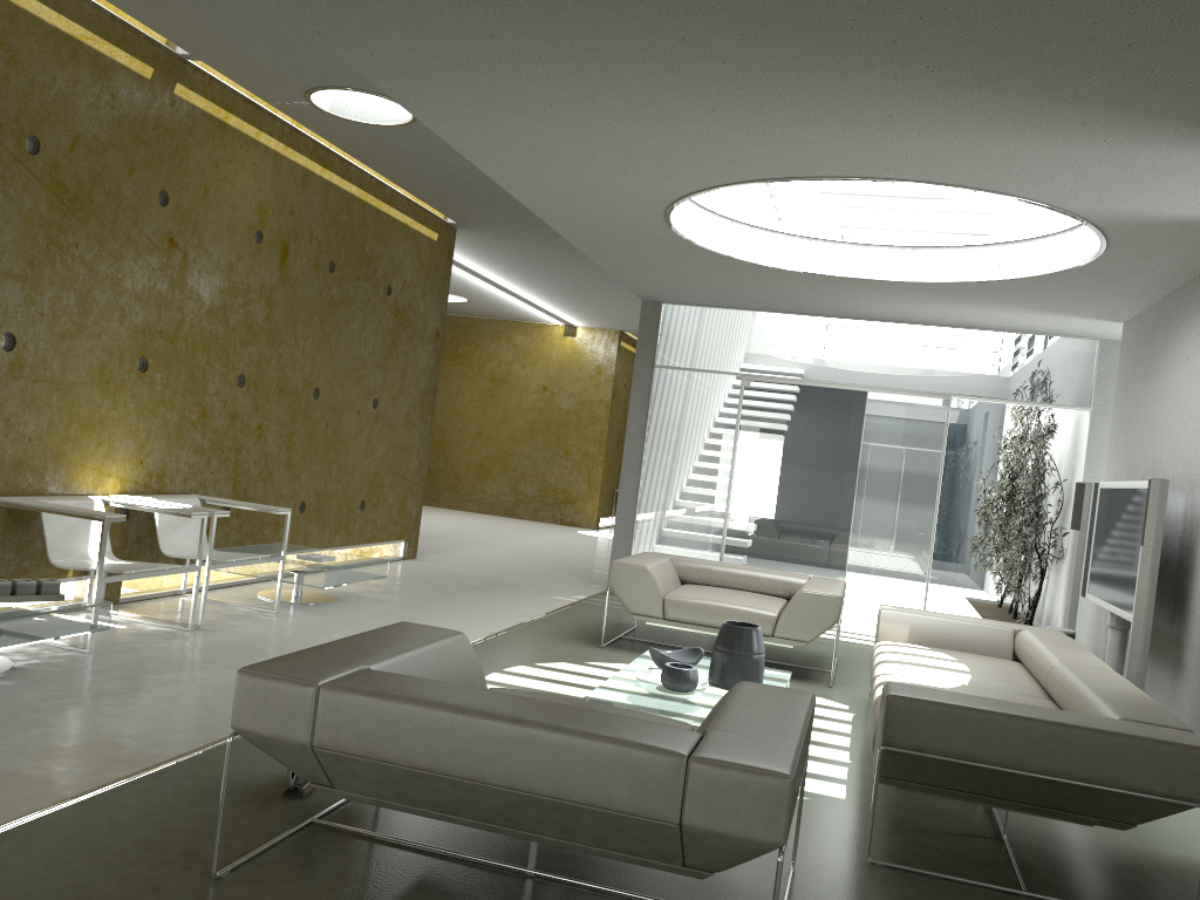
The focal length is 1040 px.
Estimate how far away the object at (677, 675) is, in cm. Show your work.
Edges: (660, 677), (698, 677)
Real size ≈ 17.6 cm
Size in pixels = 698 − 660 = 38 px
Distance from the camera = focal length × real size / size in pixels = 1040 × 17.6 / 38 = 481.7 cm
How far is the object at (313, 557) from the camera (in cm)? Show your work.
Edges: (295, 557), (335, 557)
Real size ≈ 27.1 cm
Size in pixels = 335 − 295 = 40 px
Distance from the camera = focal length × real size / size in pixels = 1040 × 27.1 / 40 = 704.6 cm
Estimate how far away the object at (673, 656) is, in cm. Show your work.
Edges: (650, 656), (703, 655)
Real size ≈ 26.7 cm
Size in pixels = √((703 − 650)² + (656 − 655)²) = 53 px
Distance from the camera = focal length × real size / size in pixels = 1040 × 26.7 / 53 = 523.9 cm
